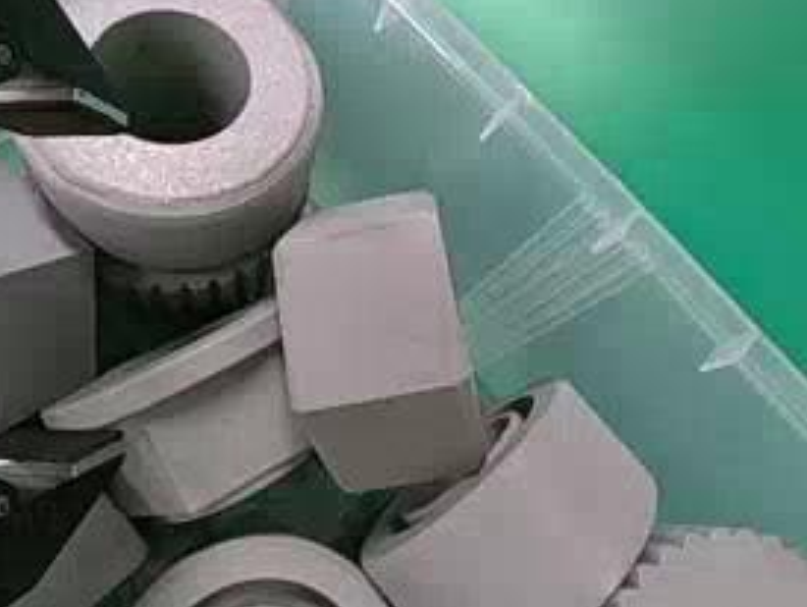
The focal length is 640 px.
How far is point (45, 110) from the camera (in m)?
0.136
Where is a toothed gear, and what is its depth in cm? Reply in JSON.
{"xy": [717, 579], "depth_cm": 18.9}
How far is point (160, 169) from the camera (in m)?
0.189
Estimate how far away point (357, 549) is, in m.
0.260
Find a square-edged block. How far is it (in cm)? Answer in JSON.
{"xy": [381, 387], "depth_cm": 17.1}
